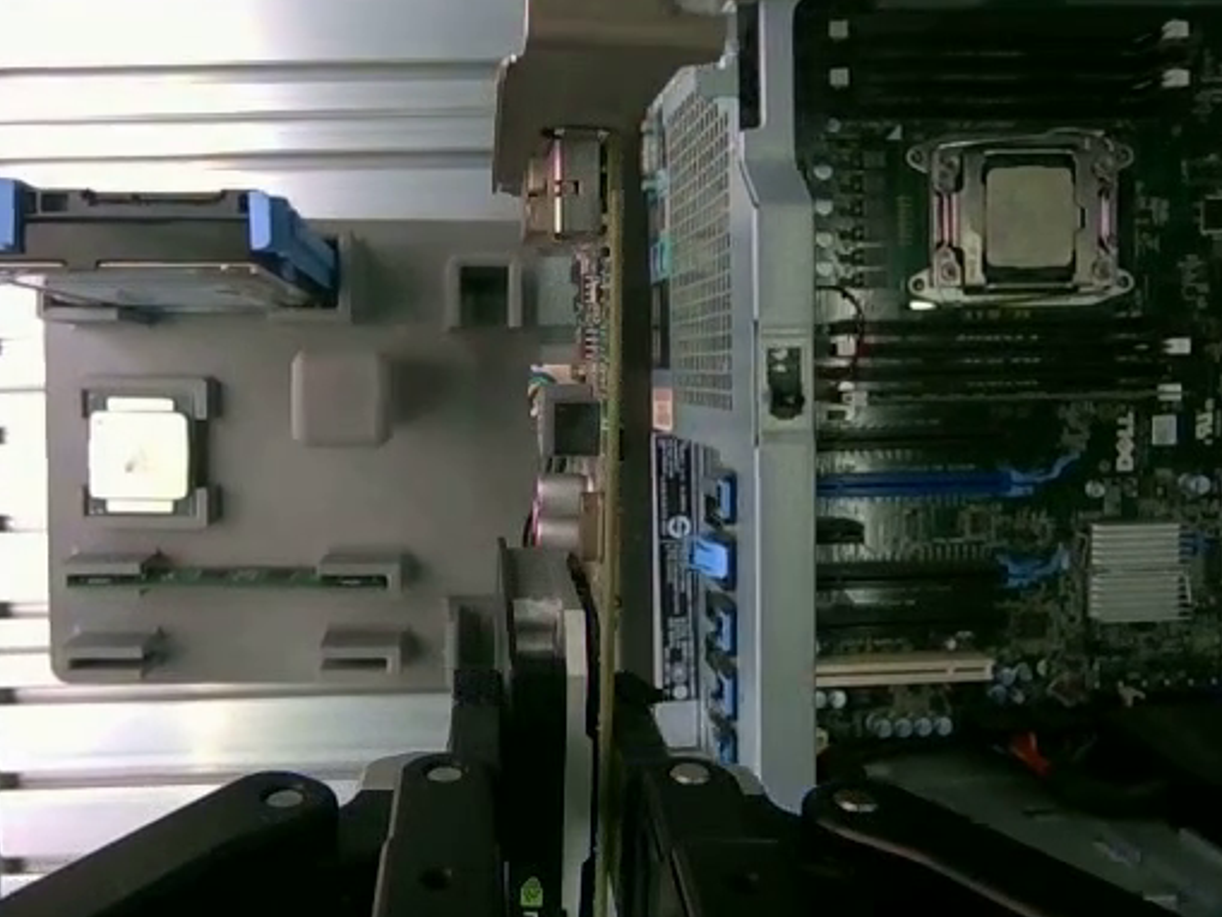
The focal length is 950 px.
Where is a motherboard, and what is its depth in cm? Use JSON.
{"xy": [1045, 195], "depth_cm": 40.9}
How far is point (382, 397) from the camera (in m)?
0.29
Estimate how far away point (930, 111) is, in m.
0.41
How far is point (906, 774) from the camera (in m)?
0.40
